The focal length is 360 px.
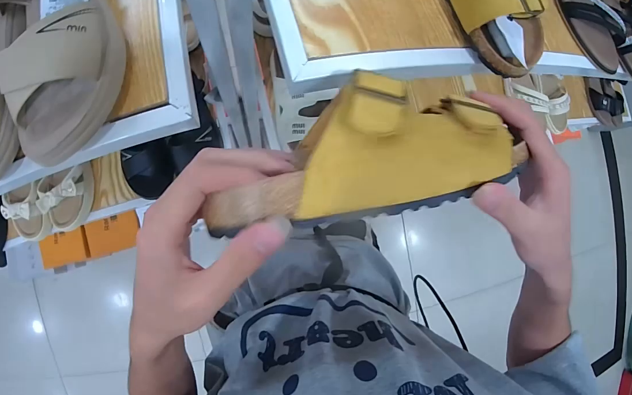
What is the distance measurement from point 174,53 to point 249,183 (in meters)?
0.128

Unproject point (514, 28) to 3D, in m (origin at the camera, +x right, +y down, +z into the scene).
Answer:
(0.169, -0.150, 0.245)

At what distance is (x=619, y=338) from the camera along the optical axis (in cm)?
164.4

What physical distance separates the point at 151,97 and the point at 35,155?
9.2 centimetres

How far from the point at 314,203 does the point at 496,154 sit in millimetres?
117

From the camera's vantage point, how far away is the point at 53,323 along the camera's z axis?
123.7 centimetres

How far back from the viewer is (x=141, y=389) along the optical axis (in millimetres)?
280

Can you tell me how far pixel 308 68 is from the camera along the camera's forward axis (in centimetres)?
24.0

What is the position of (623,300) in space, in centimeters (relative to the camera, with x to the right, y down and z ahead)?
(216.7, 61.1, 169.6)

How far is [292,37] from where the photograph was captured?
24.2 cm

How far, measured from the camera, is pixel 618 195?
5.696 feet

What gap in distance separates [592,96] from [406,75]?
2.873 feet

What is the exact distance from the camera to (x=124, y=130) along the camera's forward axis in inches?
8.88

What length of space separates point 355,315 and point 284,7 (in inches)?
12.47

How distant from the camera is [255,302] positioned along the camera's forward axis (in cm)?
47.4

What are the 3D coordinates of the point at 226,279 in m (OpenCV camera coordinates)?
(-0.049, 0.044, 0.185)

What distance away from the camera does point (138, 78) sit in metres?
0.226
